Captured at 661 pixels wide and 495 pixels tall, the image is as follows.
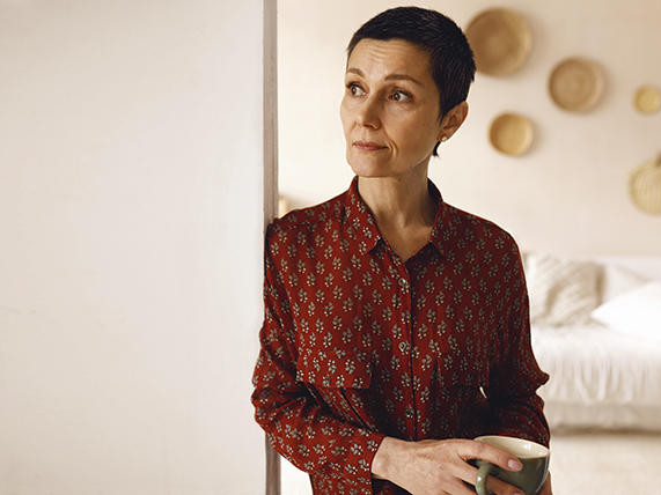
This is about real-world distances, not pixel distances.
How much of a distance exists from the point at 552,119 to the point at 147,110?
355 centimetres

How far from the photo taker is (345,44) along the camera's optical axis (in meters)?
3.84

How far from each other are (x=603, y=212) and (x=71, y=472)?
12.4ft

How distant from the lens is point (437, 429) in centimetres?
90

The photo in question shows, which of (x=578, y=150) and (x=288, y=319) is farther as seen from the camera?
(x=578, y=150)

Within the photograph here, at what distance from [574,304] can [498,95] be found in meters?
1.48

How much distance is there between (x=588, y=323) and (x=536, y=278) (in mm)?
401

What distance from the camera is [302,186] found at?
3.92 metres

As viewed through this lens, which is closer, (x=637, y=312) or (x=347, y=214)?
(x=347, y=214)

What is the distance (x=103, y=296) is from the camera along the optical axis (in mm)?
806

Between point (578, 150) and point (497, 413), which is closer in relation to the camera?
point (497, 413)

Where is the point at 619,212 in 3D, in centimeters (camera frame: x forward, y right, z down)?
(381, 198, -24)

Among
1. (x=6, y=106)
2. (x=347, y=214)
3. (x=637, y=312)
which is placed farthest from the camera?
(x=637, y=312)

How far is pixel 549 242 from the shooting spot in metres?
3.85

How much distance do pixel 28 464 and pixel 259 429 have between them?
1.10ft

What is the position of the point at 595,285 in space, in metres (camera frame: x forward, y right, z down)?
(3.57, 1.69, 0.24)

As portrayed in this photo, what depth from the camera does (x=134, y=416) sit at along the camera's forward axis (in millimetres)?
821

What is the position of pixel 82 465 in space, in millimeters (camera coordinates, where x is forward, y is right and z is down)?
(813, -362, 319)

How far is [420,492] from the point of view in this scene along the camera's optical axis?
30.8 inches

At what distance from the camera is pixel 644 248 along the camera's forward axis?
151 inches

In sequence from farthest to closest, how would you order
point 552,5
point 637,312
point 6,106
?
point 552,5, point 637,312, point 6,106

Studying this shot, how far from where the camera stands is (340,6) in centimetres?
381

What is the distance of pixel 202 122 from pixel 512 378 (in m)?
0.68
